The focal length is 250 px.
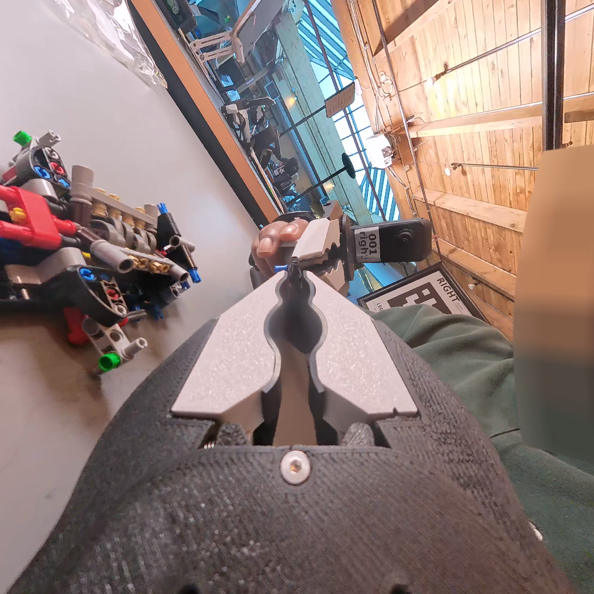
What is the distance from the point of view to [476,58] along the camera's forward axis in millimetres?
2792

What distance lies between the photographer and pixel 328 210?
220mm

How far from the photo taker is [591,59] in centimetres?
196.8

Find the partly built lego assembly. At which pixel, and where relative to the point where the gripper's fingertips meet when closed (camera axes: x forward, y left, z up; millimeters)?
[106, 254], offset (-50, 78, 3)

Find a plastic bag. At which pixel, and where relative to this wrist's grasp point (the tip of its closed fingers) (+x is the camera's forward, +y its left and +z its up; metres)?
(122, 48), offset (0.185, 0.237, 0.322)

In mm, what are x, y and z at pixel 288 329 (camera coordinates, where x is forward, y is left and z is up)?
(369, 12, -48)

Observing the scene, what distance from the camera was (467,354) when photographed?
345 millimetres

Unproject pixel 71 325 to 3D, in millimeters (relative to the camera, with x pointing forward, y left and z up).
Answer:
(103, 93, -12)

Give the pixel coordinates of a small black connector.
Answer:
(293,270)

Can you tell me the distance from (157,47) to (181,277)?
622mm

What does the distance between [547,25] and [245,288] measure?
3035 millimetres

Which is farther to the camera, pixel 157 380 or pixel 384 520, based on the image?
pixel 157 380

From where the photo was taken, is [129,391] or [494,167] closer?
[129,391]

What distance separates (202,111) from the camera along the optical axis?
531 millimetres

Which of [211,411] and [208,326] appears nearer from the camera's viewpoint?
[211,411]

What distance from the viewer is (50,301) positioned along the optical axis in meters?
0.096

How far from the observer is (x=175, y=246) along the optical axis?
151 millimetres

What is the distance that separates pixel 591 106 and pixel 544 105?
0.311m

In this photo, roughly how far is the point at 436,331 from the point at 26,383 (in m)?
0.438

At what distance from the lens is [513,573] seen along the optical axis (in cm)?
3.8
